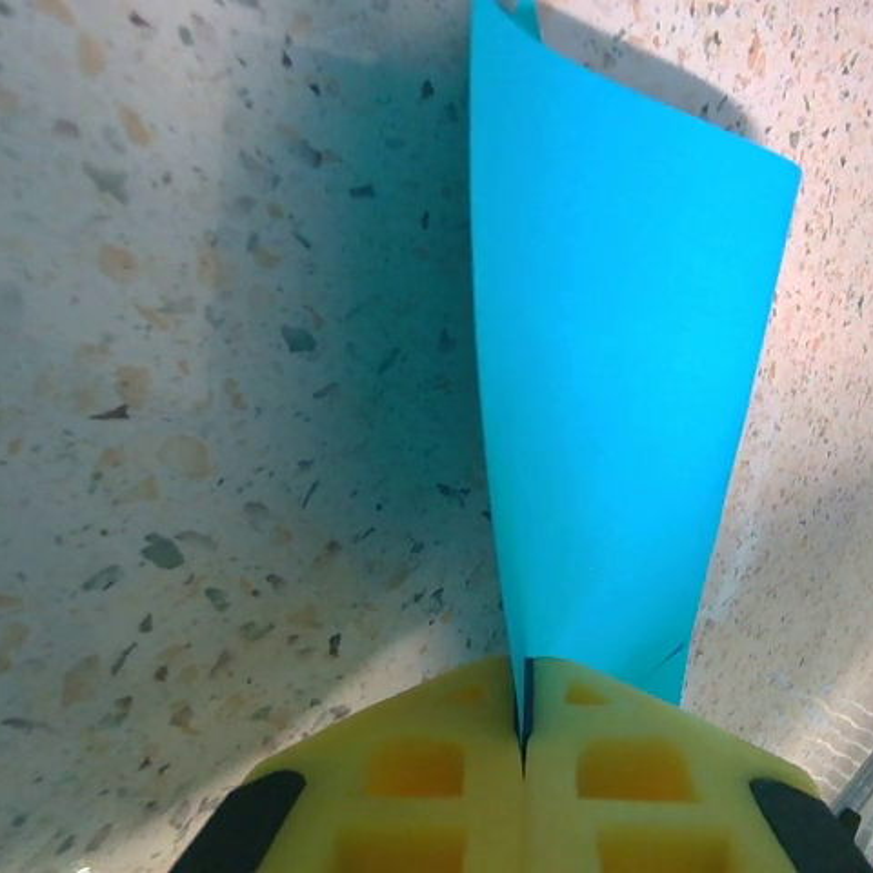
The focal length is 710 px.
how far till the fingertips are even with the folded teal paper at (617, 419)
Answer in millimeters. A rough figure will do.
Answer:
37
